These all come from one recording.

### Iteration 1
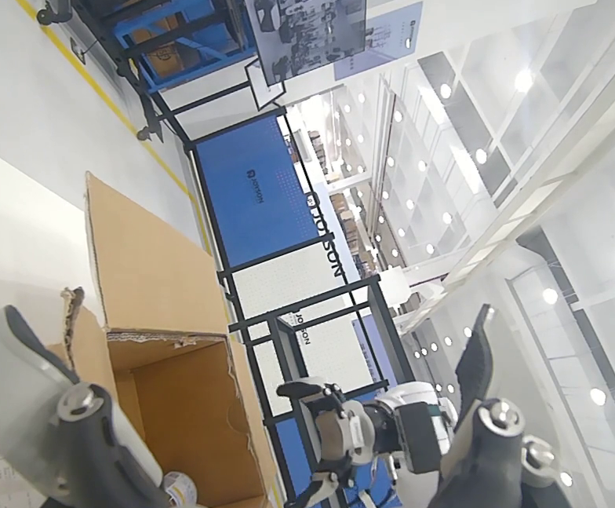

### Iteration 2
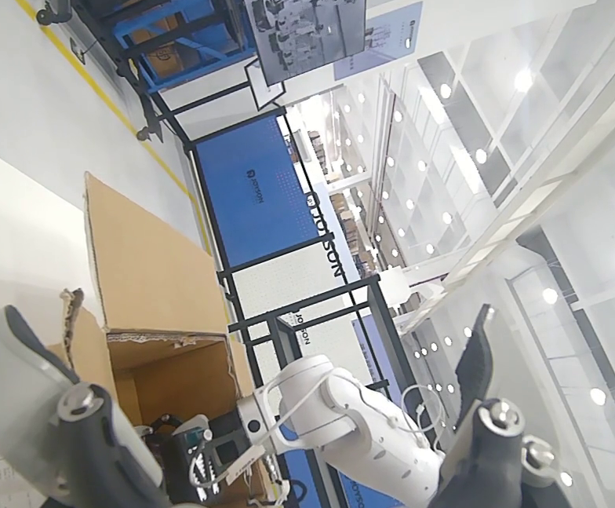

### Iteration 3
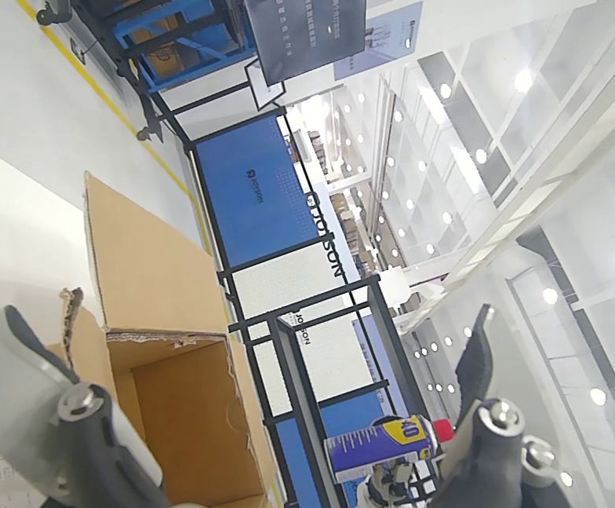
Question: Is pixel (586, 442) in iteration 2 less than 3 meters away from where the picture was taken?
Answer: Nope.

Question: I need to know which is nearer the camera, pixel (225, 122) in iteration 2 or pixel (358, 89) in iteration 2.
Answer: Pixel (225, 122) in iteration 2.

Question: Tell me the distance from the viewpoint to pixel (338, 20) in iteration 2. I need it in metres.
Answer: ~2.74 meters.

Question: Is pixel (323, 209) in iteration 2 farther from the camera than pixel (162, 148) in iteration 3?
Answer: Yep.

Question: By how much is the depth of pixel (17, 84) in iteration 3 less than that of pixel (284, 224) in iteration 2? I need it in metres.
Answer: 2.06 meters.

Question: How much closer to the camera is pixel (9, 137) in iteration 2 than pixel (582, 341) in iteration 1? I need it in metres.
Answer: 3.46 meters.

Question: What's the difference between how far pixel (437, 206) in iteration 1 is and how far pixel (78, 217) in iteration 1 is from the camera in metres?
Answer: ~4.84 meters.

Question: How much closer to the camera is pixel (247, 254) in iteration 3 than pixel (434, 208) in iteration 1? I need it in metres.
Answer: 1.81 meters.

